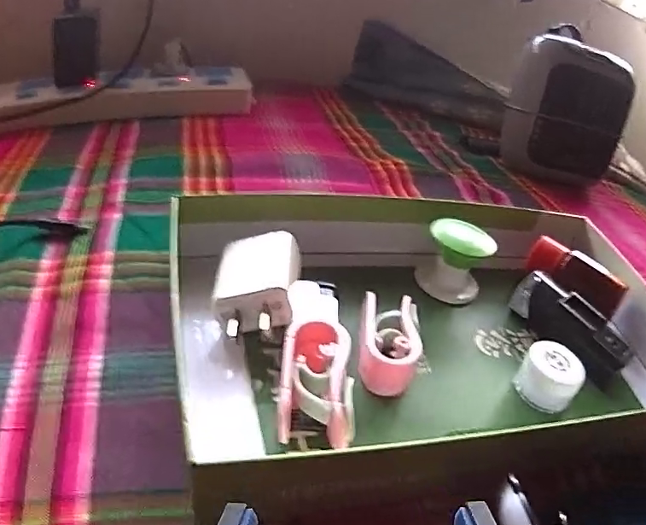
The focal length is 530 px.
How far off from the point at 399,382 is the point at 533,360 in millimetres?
61

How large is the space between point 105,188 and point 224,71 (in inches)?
8.46

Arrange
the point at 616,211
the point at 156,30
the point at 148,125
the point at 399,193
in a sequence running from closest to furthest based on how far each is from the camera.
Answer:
the point at 399,193 → the point at 148,125 → the point at 616,211 → the point at 156,30

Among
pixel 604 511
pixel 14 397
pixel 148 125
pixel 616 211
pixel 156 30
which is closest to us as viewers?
pixel 604 511

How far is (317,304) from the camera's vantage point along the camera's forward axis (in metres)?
0.226

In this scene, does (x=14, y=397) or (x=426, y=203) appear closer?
(x=14, y=397)

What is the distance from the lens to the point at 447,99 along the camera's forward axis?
541 mm

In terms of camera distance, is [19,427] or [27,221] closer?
[19,427]

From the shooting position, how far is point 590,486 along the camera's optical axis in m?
0.180

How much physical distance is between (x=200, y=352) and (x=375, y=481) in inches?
3.66

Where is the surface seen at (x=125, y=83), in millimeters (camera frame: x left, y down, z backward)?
(171, -164, -422)

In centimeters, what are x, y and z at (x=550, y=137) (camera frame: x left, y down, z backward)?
(-19.5, -11.7, -42.4)

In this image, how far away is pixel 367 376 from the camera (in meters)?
0.201

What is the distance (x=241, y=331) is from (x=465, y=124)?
1.362 feet

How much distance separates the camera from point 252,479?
134 mm

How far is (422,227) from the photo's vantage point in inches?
11.02

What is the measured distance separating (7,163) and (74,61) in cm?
11.9

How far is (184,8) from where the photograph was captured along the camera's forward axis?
0.482 meters

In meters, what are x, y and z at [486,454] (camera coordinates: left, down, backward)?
(-0.053, 0.060, -0.155)

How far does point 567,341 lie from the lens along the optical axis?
0.779 feet

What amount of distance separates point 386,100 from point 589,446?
451 mm

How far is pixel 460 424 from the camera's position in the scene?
19.6cm

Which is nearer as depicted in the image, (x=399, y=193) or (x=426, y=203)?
(x=426, y=203)
